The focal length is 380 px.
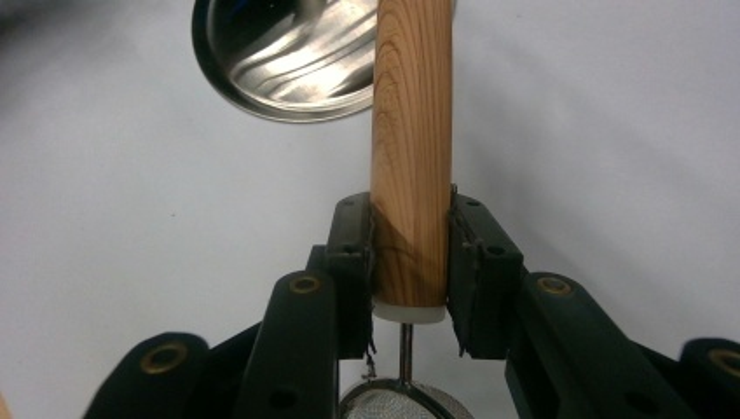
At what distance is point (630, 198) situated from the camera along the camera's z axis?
160 mm

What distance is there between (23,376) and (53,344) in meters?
0.02

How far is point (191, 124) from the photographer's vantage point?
0.20 m

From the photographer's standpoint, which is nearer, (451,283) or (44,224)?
(451,283)

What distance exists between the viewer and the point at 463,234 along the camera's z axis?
0.09 m

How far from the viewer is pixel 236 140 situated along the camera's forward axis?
0.20 metres

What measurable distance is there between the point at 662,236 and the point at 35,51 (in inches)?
13.93

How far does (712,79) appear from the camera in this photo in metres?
0.17

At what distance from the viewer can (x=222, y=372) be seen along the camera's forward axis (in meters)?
0.06

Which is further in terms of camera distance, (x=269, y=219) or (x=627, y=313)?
(x=269, y=219)

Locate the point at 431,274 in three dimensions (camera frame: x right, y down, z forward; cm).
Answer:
(1.5, 1.6, 9.2)

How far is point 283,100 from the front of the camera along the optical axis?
195mm

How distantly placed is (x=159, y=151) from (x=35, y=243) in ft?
0.27

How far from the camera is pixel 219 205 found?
18.9 centimetres

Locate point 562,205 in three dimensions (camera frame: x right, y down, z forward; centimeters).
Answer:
(8.4, -0.2, 16.3)

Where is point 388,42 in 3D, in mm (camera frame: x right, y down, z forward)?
(5, -44, 101)

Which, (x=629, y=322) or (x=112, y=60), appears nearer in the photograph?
(x=629, y=322)

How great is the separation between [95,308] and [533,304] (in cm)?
20.5

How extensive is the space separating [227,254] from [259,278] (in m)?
0.02

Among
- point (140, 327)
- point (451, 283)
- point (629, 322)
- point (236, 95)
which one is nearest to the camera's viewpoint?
point (451, 283)

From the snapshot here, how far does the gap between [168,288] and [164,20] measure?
15.9cm

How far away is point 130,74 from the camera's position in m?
0.22

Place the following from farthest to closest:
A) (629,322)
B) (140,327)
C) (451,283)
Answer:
1. (140,327)
2. (629,322)
3. (451,283)
